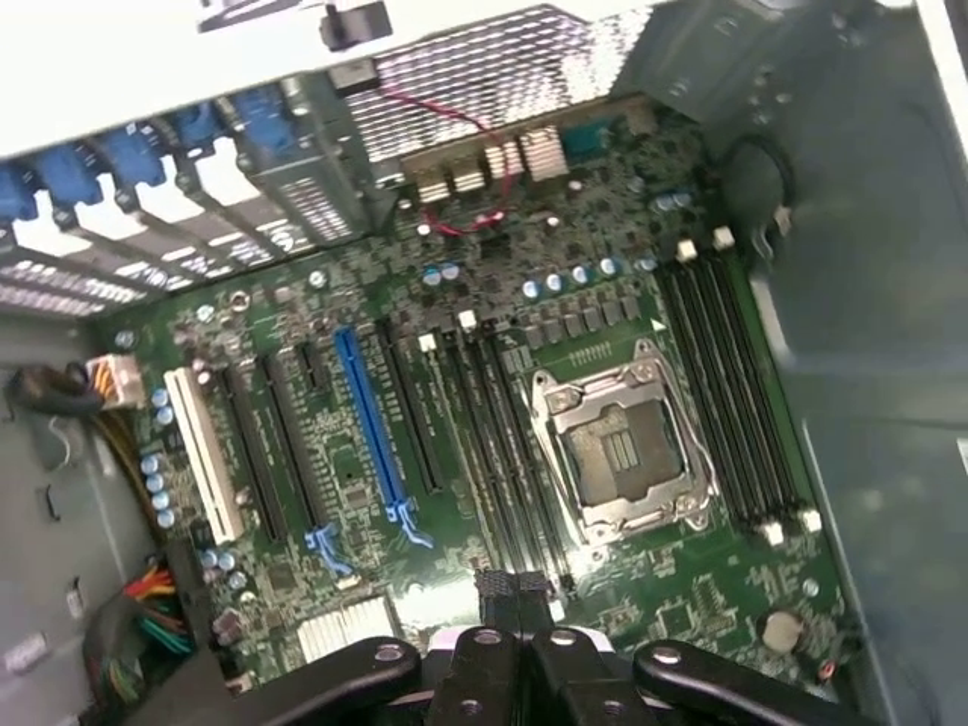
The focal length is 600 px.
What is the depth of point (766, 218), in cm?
28.5
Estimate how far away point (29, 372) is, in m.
0.24
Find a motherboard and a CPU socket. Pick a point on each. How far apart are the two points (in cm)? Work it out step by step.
Motherboard: at (395, 415), depth ~ 30.5 cm
CPU socket: at (616, 431), depth ~ 30.8 cm
Gap across the image ~ 11.4 cm
Depth gap = 30.8 - 30.5 = 0.3 cm
Straight-line distance = sqrt(gap across the image**2 + depth gap**2) = sqrt(11.4**2 + 0.3**2) = 11.4 cm
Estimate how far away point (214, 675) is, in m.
0.27
